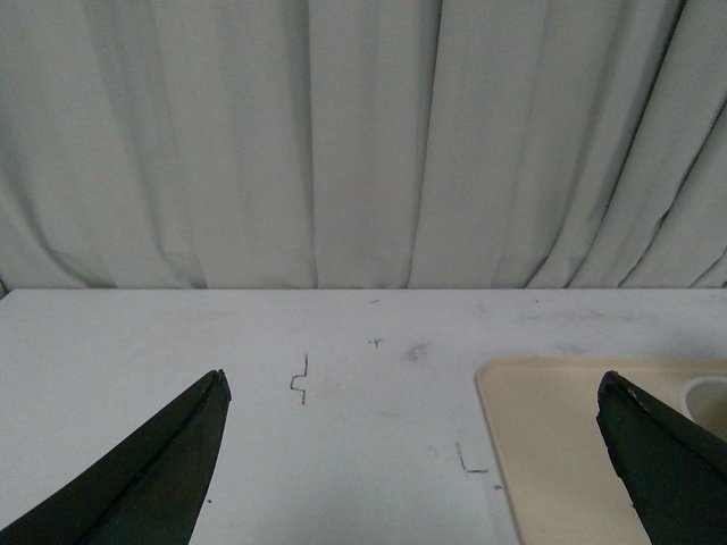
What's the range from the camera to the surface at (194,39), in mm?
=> About 401 millimetres
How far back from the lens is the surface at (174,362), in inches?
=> About 19 inches
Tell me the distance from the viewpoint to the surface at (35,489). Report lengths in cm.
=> About 35 centimetres
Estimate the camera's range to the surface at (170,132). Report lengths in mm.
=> About 456 millimetres
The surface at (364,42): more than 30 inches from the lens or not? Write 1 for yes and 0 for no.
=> 0
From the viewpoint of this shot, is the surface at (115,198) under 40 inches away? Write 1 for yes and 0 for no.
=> 1
